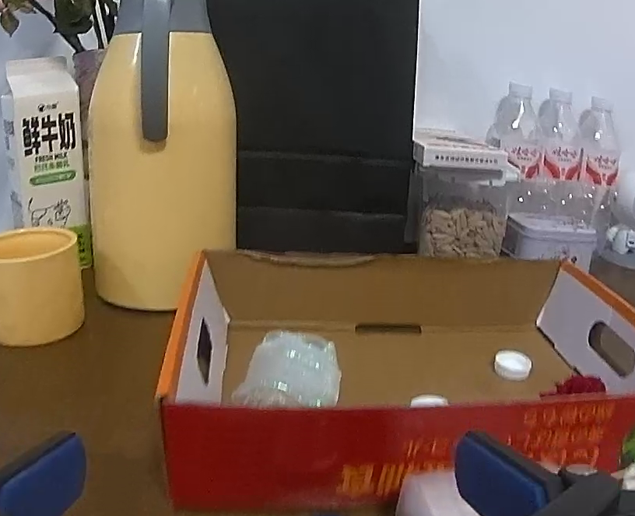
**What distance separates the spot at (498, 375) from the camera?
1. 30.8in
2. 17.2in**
2. 17.2in

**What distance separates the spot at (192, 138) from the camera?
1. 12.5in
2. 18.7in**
2. 18.7in

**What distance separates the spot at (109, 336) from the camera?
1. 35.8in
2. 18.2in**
2. 18.2in

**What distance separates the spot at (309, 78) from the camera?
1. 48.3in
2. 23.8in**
2. 23.8in

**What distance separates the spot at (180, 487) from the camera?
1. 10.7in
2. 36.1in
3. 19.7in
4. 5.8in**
1. 10.7in

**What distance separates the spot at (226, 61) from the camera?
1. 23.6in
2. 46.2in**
1. 23.6in

